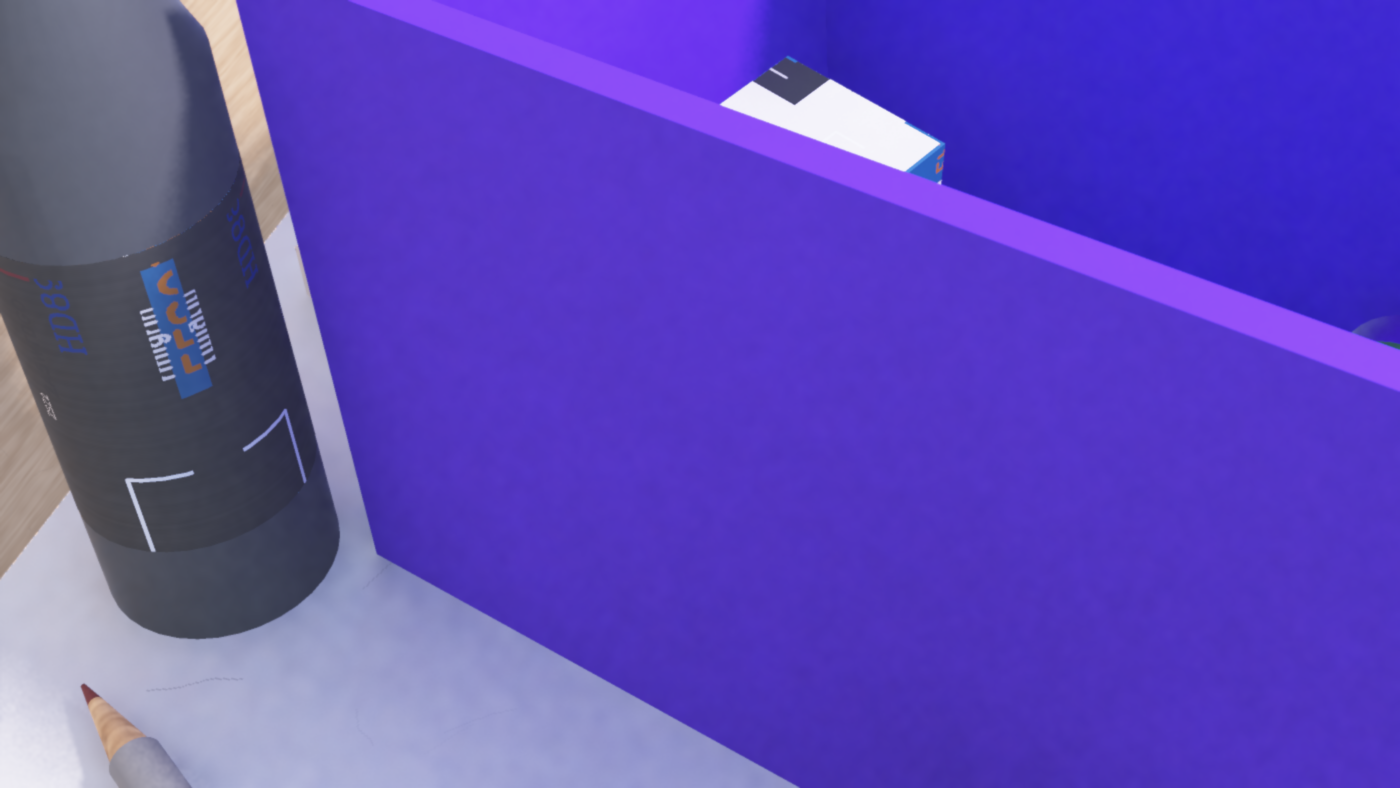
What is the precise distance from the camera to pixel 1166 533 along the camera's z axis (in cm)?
41.0

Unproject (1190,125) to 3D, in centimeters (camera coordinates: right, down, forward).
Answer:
(16.4, -9.0, 66.1)

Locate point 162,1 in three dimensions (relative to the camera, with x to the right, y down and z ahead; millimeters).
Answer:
(-139, -102, 513)

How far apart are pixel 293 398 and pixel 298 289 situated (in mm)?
160

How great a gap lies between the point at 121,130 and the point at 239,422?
106 millimetres

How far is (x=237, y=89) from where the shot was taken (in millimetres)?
1215

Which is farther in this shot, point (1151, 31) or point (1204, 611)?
point (1151, 31)

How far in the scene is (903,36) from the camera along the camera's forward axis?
0.715 meters

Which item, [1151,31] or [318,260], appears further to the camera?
[1151,31]

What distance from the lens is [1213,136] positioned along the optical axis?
2.157 ft

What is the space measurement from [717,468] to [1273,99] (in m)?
0.253

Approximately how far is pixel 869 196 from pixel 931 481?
0.075m

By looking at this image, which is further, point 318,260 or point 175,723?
point 175,723

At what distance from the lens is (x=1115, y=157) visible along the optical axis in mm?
688

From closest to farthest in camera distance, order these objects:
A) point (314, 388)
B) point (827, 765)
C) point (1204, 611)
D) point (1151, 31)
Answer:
point (1204, 611)
point (827, 765)
point (1151, 31)
point (314, 388)

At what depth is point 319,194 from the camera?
53.6cm

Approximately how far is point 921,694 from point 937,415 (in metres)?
0.098

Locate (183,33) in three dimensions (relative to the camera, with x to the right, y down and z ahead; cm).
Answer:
(-13.5, -9.4, 51.8)

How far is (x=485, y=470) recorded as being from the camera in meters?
0.569

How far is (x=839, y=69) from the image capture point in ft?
2.442

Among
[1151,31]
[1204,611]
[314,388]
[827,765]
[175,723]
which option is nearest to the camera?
[1204,611]

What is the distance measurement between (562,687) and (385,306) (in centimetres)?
13.1

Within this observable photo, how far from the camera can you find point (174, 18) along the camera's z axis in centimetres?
51.6
